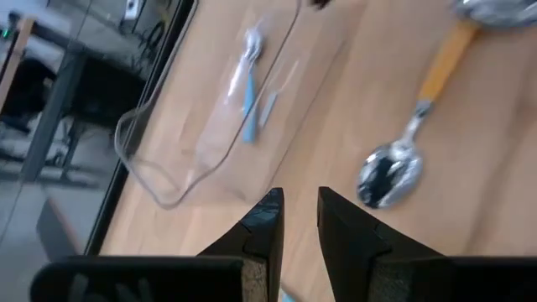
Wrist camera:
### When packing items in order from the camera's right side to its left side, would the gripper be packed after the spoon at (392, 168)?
yes

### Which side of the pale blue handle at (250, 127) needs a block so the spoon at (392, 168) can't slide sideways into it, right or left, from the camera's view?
right

